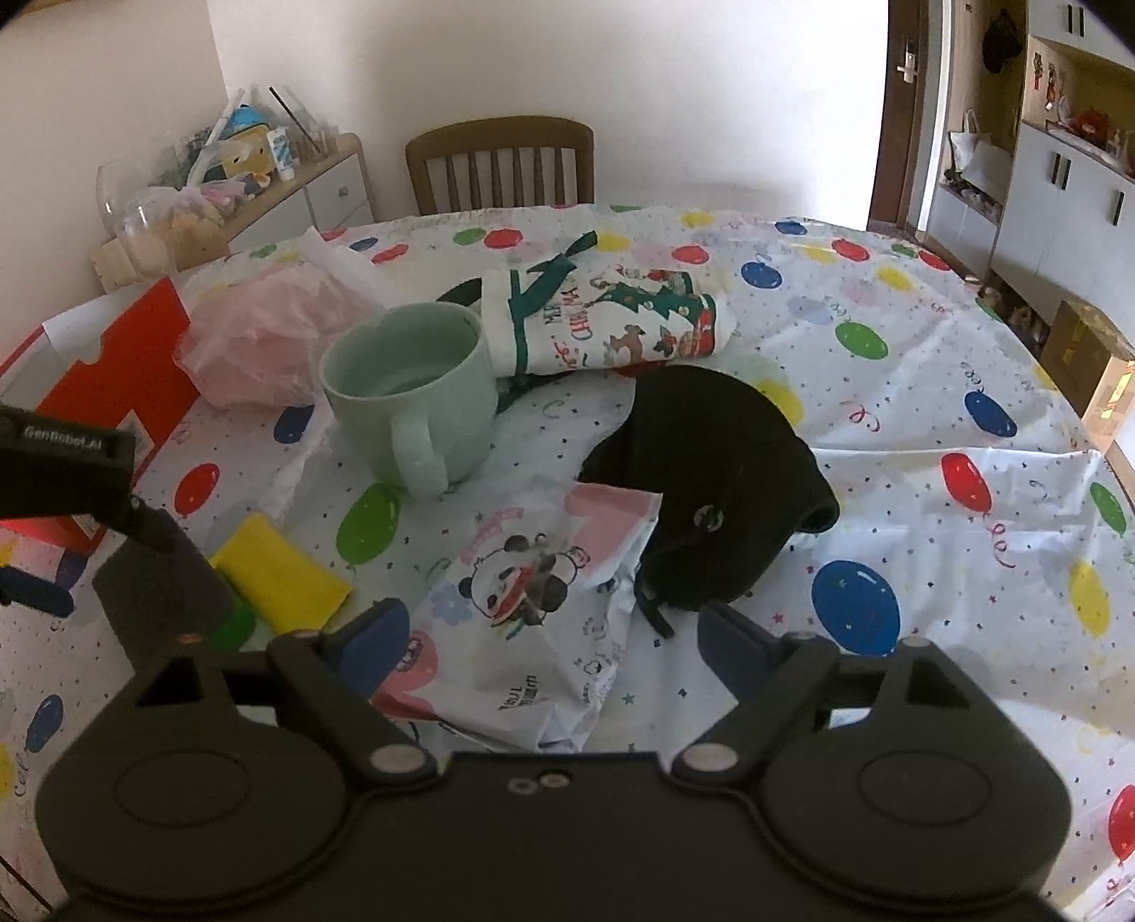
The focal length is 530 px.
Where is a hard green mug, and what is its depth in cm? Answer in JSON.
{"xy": [419, 396], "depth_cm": 21.5}
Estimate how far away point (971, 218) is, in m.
1.70
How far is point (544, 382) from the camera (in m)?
0.32
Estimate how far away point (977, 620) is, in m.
0.19
